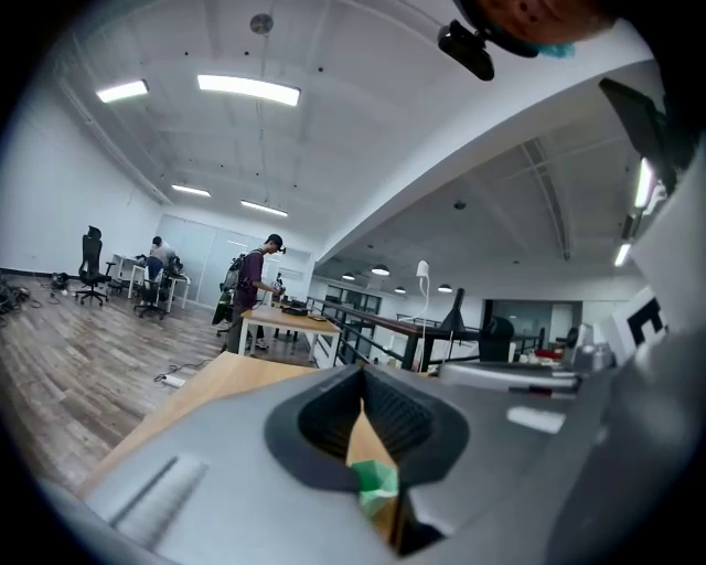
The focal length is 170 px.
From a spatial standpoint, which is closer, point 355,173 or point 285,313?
point 285,313

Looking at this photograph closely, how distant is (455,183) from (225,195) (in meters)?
5.783

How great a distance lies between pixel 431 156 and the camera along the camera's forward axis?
3.521ft

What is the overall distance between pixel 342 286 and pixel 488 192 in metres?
4.994

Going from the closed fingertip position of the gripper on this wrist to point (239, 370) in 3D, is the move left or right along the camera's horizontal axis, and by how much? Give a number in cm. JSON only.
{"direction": "left", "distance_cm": 40.1}

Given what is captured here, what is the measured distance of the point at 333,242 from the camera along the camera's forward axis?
11.461 ft

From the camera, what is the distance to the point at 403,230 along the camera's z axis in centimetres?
417.0

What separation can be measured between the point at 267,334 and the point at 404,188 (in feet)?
11.035

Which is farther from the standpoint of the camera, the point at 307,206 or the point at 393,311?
the point at 393,311

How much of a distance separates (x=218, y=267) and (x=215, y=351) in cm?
330.7

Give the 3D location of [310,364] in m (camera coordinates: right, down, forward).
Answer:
(-0.650, 1.200, 2.201)

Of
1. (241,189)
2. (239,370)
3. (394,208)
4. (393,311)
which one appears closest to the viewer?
(239,370)

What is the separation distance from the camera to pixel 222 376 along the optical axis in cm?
38.3

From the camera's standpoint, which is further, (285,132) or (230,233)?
(230,233)

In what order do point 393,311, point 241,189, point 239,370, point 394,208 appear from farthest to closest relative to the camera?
point 393,311
point 241,189
point 394,208
point 239,370

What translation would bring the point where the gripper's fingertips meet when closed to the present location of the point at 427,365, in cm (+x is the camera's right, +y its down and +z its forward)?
(44.9, 48.7, 83.9)

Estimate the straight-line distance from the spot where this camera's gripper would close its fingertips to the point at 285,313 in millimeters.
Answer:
2029

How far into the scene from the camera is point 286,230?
4.689 m

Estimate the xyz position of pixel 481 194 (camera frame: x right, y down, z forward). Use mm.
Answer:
(2225, -1537, 2341)

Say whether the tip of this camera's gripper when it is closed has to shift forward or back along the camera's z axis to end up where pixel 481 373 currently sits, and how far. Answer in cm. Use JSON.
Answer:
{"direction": "back", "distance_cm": 2.6}

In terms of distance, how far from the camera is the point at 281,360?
212.4 cm

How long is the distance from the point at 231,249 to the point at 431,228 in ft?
18.065

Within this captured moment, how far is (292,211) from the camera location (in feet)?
15.483

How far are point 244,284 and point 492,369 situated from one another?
2044 millimetres

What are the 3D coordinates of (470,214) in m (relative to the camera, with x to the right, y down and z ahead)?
(2.360, -1.377, 2.902)

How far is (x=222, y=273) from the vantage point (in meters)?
4.057

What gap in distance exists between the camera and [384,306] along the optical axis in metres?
5.931
